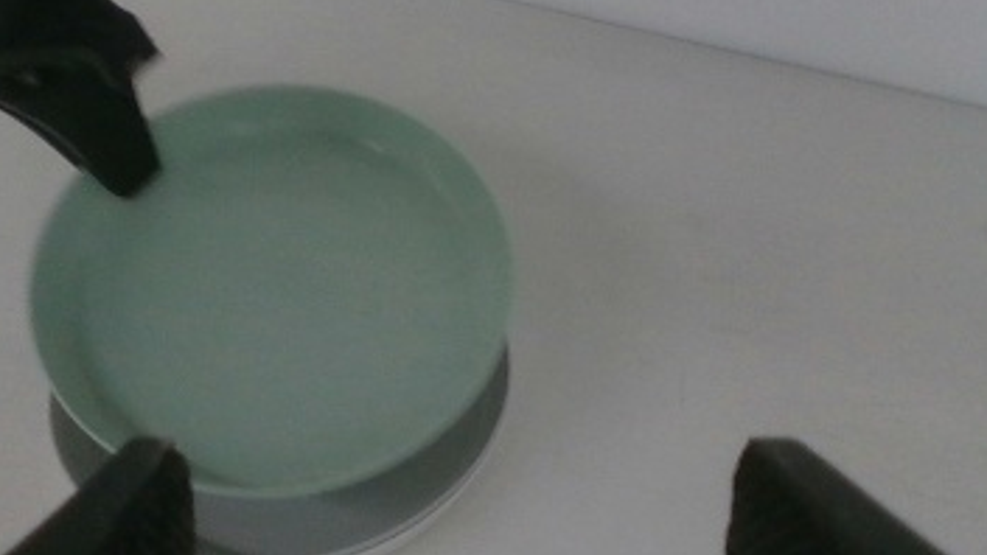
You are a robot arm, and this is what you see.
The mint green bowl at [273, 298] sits 411 mm from the gripper's fingertips.
